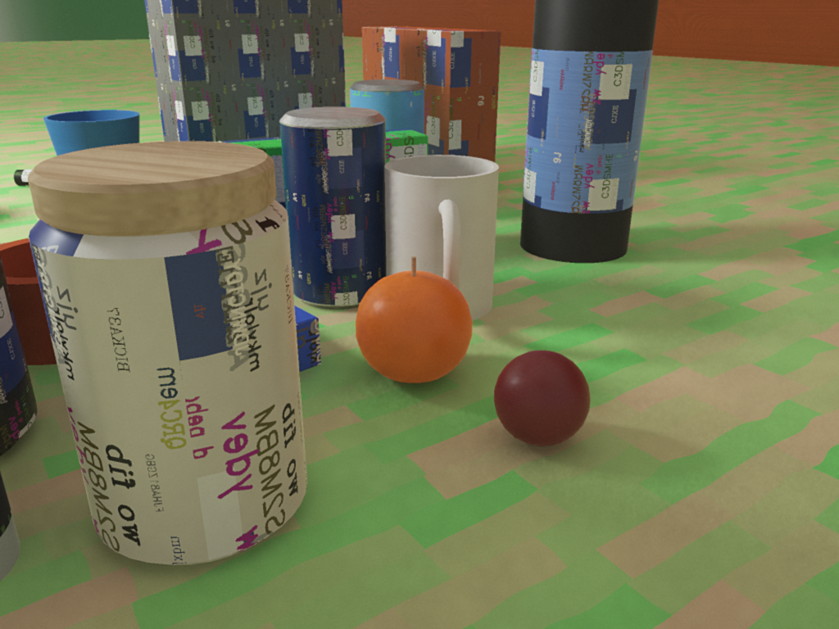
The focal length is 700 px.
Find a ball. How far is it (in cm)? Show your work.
Position in the image: (541, 398)
Opposite edges: (507, 363), (576, 431)
Apparent span = sqrt((576 - 507)^2 + (431 - 363)^2) = 97 px
Physical span: about 4.1 cm
Distance = focal length * physical span / apparent span = 700 * 4.1 / 97 = 29.6 cm
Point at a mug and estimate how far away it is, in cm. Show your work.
Position in the image: (424, 226)
Opposite edges: (386, 234), (495, 239)
Apparent span = sqrt((495 - 386)^2 + (239 - 234)^2) = 109 px
Physical span: about 6.8 cm
Distance = focal length * physical span / apparent span = 700 * 6.8 / 109 = 43.7 cm
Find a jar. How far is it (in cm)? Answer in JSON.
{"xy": [174, 342], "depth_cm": 21.1}
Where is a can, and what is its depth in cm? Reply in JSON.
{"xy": [335, 202], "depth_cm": 43.1}
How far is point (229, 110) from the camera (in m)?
0.642
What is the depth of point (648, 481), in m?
0.295
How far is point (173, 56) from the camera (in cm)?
60.8
